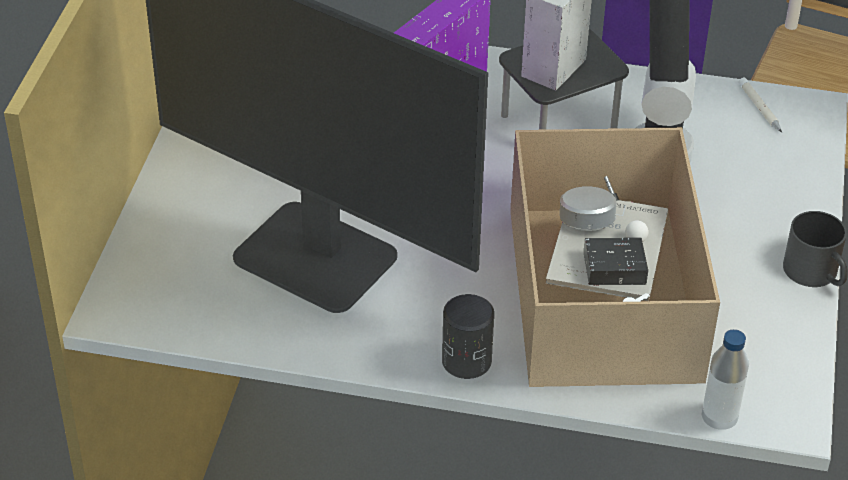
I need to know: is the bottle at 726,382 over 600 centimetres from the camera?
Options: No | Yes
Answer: No
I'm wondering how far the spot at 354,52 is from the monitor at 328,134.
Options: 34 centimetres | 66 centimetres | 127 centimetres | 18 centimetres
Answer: 18 centimetres
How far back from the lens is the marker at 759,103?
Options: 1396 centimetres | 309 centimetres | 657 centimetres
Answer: 309 centimetres
